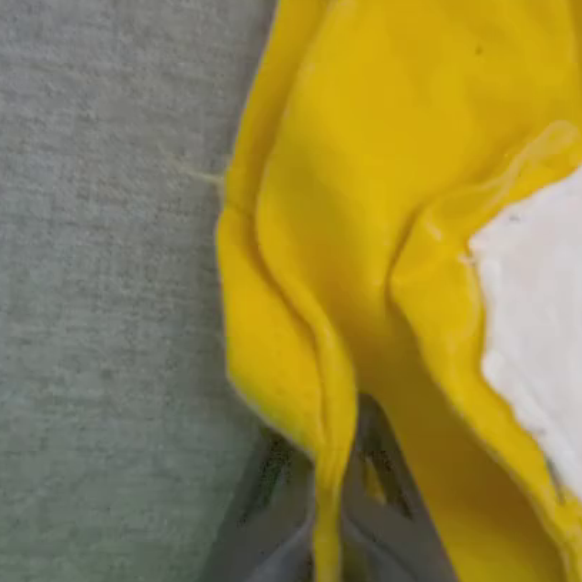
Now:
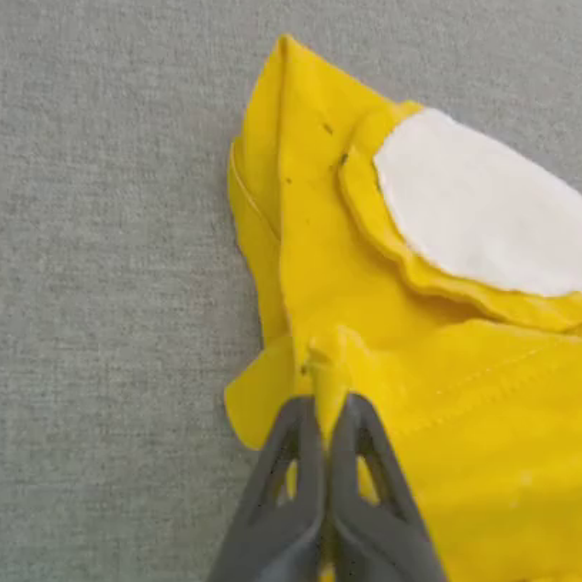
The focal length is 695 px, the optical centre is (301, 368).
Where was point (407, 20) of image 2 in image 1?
out of view
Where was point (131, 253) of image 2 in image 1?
out of view
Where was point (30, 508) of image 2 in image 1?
out of view
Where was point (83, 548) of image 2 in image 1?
out of view
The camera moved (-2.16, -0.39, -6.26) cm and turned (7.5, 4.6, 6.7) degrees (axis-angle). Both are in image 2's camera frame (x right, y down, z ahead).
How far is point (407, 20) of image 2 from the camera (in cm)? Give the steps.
Same point in image 1: out of view, so can't triangulate
Estimated depth ~ 23.6 cm
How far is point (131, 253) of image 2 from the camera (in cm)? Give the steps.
Same point in image 1: out of view, so can't triangulate
Estimated depth ~ 16.6 cm
